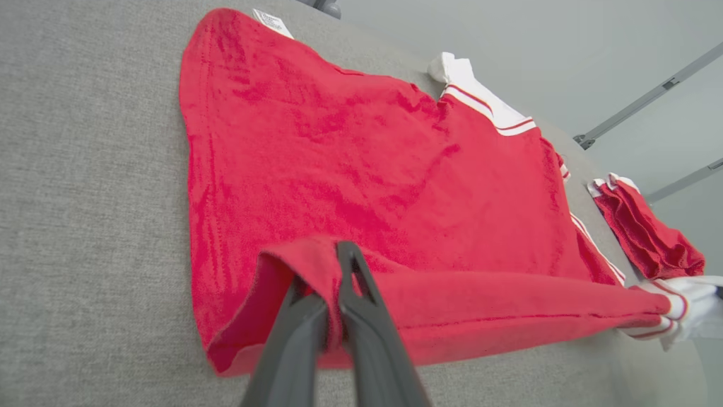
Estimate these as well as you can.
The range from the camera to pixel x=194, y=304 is 15.6 cm.
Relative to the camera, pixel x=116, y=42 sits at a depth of 20.2 cm.
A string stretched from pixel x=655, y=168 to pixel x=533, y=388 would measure 121.6 cm.
